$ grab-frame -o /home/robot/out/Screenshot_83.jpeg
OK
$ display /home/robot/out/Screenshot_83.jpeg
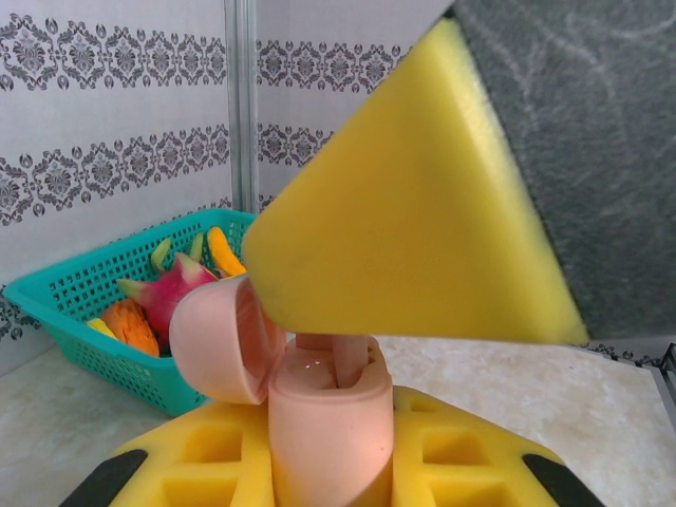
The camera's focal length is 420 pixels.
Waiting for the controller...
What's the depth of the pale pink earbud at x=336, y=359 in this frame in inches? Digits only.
2.7
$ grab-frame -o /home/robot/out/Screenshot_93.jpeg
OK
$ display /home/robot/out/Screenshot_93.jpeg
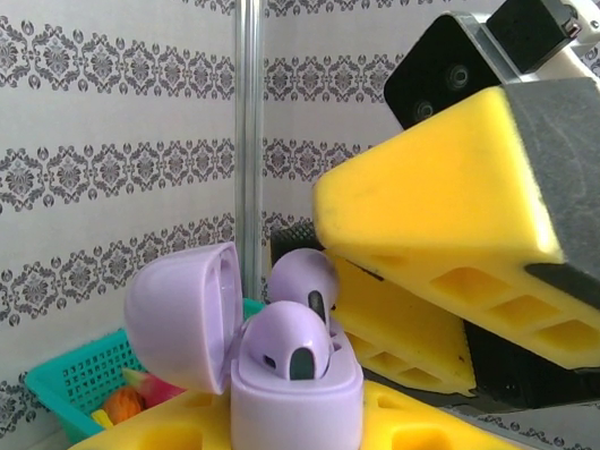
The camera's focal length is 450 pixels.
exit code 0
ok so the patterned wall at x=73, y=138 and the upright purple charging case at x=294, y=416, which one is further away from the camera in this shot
patterned wall
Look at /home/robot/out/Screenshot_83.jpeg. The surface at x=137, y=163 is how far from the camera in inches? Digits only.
22.8
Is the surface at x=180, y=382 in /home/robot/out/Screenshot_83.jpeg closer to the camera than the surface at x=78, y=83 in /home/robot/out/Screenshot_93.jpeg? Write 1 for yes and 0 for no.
1
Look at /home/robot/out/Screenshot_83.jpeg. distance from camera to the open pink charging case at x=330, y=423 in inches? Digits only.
2.3
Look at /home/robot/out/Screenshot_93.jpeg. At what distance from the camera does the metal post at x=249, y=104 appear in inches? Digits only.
31.2
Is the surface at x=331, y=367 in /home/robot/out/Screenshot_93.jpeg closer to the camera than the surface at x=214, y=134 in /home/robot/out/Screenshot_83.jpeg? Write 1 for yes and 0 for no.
1
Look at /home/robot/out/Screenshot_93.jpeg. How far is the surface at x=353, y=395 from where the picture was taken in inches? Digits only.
2.4
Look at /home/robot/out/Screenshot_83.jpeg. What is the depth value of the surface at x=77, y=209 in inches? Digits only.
20.2
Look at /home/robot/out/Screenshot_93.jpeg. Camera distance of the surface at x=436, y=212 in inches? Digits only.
3.0
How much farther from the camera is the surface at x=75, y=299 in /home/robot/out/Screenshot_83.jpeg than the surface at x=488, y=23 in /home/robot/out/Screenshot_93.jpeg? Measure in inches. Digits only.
14.4
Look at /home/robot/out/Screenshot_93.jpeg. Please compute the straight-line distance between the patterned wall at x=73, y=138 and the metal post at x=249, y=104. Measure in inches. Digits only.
12.9
